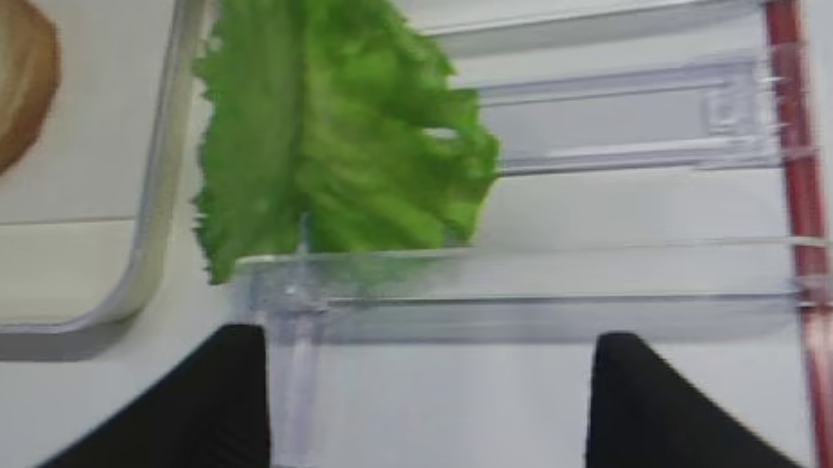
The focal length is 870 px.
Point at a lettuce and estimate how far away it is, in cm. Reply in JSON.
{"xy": [341, 144], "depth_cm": 26.5}
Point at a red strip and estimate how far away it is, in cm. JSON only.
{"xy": [821, 323], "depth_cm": 25.4}
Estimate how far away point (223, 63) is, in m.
0.221
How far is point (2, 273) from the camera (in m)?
0.358
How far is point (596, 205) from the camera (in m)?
0.289
